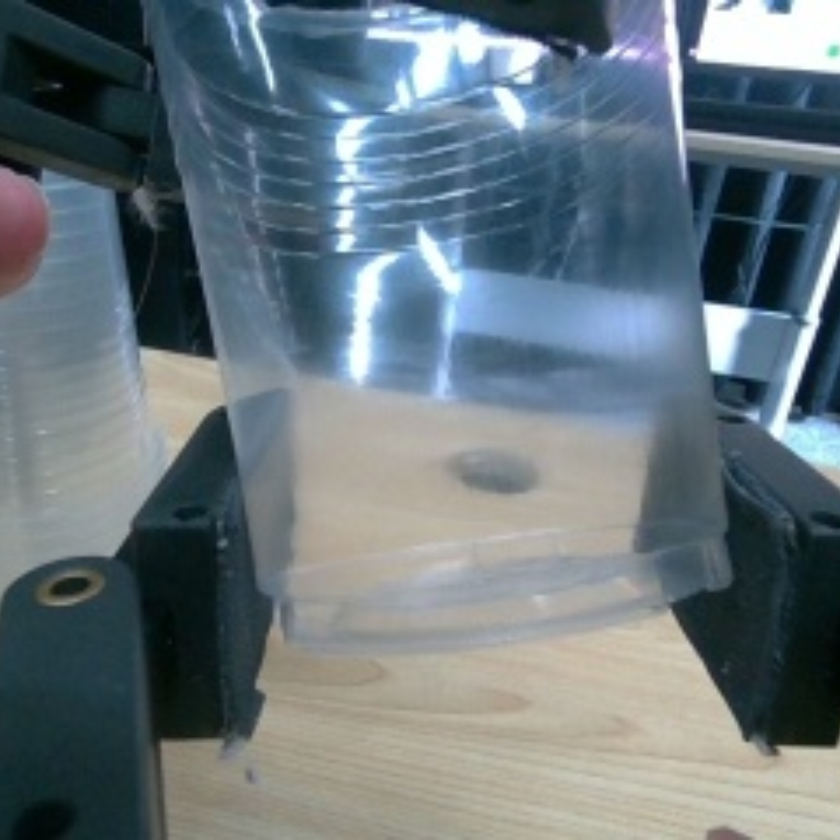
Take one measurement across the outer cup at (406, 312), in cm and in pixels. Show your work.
True span ≈ 5.4 cm
Opposite edges: (218, 334), (698, 280)
Apparent span = √((698 - 218)² + (334 - 280)²) = 483 px
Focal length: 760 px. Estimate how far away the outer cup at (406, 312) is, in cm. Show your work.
Distance from the camera = focal length · true span / apparent span = 760 · 5.4 / 483 = 8.5 cm
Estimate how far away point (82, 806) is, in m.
0.049
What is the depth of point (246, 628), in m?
0.086
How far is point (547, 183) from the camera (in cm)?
8.0
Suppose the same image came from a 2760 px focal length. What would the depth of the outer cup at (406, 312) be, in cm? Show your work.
Distance from the camera = focal length · true span / apparent span = 2760 · 5.4 / 483 = 30.9 cm
